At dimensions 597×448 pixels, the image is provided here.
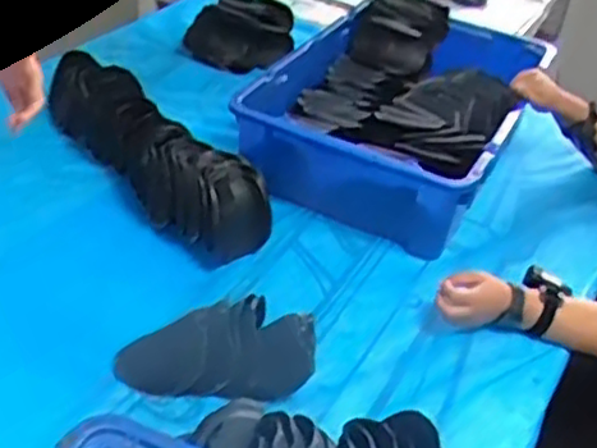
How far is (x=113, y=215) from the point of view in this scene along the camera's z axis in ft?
4.53

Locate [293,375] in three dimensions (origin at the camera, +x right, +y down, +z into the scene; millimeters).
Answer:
(-7, 200, 1080)

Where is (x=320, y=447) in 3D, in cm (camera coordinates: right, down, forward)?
(2.3, 23.8, 87.2)

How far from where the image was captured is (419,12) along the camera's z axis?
71.27 inches

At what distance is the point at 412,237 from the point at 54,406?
681 millimetres

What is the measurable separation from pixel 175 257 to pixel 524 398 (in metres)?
0.59

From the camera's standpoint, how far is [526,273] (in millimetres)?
1355

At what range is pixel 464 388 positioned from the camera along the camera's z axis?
1181mm

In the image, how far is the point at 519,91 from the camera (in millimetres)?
1677

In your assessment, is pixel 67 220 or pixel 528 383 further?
pixel 67 220

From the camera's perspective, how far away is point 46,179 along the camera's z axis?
1377 mm

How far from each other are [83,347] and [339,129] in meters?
0.72

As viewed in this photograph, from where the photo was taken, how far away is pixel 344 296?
1.26 metres

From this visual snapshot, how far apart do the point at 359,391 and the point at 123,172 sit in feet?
2.20

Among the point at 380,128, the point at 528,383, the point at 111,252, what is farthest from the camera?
the point at 380,128

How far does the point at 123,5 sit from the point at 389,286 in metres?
1.58

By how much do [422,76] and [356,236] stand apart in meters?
0.58

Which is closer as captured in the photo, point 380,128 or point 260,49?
point 380,128

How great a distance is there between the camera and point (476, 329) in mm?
1231

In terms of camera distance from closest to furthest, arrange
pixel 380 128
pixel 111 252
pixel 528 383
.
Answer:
pixel 528 383 → pixel 111 252 → pixel 380 128

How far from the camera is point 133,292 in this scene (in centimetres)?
128.7

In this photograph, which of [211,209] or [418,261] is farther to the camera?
[418,261]

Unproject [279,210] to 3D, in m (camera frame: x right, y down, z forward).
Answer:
(-0.034, -0.024, 1.437)
